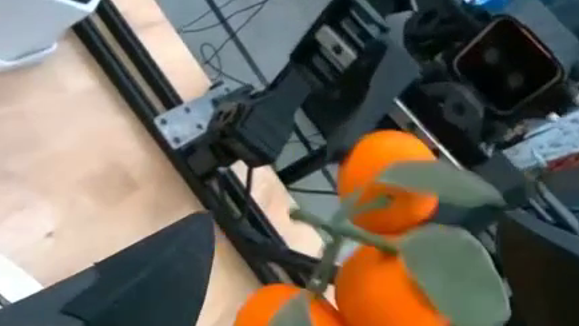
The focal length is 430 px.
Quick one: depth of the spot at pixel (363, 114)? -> 7.6 inches
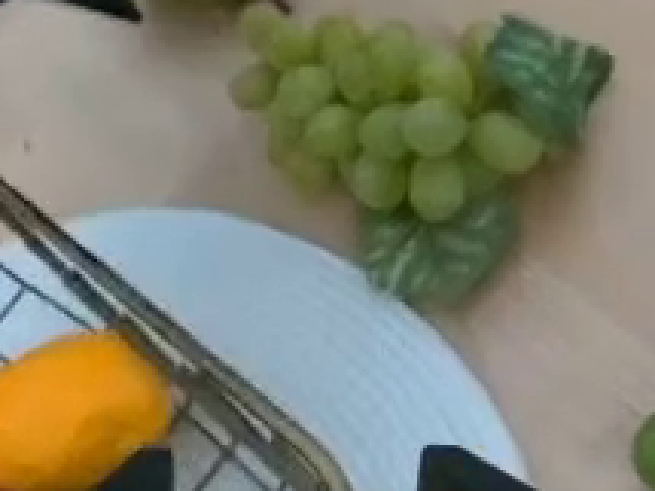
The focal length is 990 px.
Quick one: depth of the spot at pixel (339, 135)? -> 13.0 inches
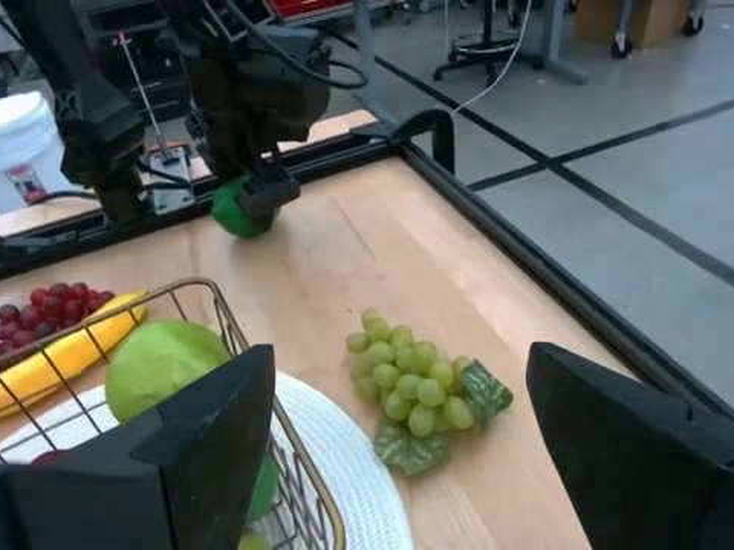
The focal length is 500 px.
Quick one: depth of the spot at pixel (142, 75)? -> 132.3 inches
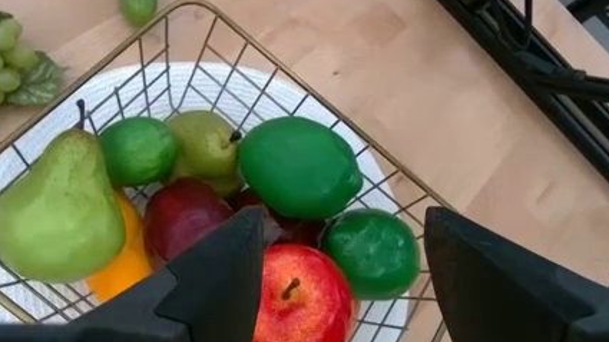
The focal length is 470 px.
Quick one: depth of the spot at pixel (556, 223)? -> 21.0 inches
